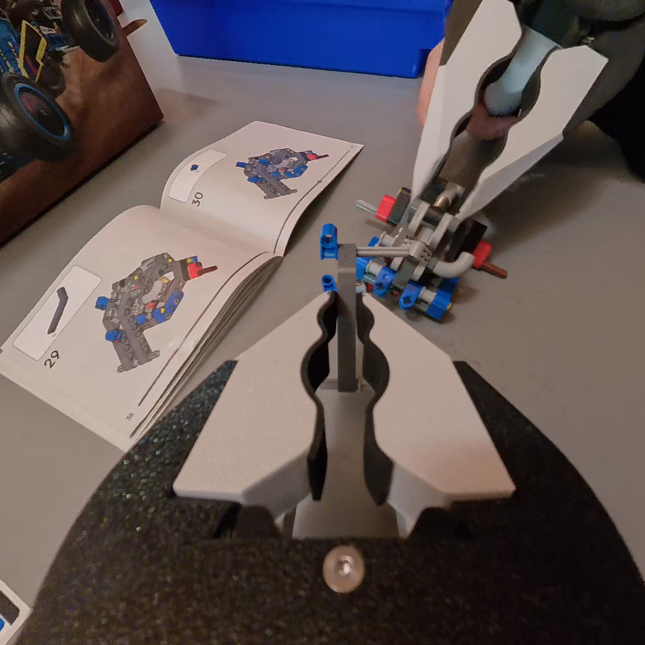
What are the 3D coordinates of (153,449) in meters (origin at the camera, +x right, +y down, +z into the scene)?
(-0.035, 0.027, 0.074)

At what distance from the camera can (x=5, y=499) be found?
0.164 m

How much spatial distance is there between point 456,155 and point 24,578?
34.8 centimetres

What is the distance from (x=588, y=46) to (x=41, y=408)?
324mm

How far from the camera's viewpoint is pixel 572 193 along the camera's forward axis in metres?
0.232

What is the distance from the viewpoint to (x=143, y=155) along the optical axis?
11.80 inches

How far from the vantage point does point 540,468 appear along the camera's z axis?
0.065 metres

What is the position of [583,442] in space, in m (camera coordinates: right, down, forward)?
(0.122, 0.055, 0.148)

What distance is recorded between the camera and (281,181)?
24.9 cm

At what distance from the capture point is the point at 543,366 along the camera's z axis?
0.556ft

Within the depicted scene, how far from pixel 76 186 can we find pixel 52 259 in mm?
76

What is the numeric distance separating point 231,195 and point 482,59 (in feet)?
0.537

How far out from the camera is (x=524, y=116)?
0.164 m

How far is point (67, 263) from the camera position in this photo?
0.790 feet

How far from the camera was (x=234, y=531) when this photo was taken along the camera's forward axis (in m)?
0.060

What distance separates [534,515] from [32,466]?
210 millimetres

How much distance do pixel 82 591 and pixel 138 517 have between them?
0.037 ft

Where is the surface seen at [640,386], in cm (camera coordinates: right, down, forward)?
(16.0, 3.2, 15.8)
